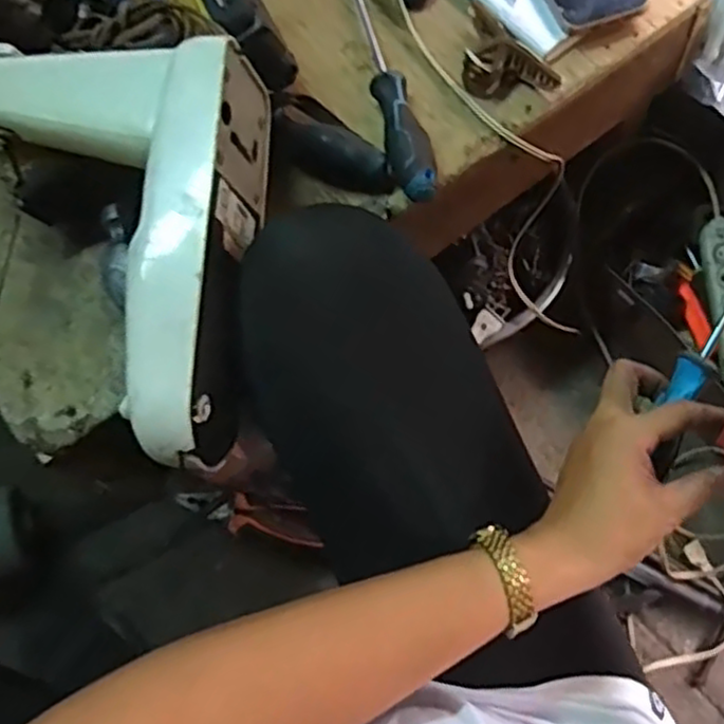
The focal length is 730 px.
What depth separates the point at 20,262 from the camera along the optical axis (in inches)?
23.68

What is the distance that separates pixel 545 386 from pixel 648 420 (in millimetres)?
453

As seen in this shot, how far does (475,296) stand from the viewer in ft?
2.520

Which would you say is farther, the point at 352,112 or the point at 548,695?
the point at 352,112

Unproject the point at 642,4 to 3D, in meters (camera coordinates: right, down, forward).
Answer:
(0.231, -0.296, 0.559)

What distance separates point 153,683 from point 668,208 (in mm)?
647

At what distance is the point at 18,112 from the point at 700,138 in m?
0.662

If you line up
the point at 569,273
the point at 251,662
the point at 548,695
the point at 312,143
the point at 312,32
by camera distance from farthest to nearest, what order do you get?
1. the point at 569,273
2. the point at 312,32
3. the point at 312,143
4. the point at 548,695
5. the point at 251,662

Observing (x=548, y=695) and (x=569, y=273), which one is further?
(x=569, y=273)

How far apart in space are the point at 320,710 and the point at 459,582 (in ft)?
0.273

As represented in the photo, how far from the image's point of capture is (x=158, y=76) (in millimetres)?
469

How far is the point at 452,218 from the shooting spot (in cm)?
61.1

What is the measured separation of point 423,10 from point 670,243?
0.368 m

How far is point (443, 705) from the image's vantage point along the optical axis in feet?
1.291

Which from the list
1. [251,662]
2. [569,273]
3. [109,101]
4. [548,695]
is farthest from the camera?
[569,273]

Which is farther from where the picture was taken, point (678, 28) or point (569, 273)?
point (569, 273)

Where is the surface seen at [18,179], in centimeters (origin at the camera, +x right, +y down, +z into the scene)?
(-22.6, -12.6, 54.7)

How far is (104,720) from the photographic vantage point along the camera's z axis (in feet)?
1.052

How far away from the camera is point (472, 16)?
0.596 meters

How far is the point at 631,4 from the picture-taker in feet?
1.839

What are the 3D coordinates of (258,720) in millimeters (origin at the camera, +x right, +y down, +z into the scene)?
(-40, 152, 332)

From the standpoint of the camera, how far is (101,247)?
0.584 metres

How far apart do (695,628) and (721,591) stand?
0.166 ft
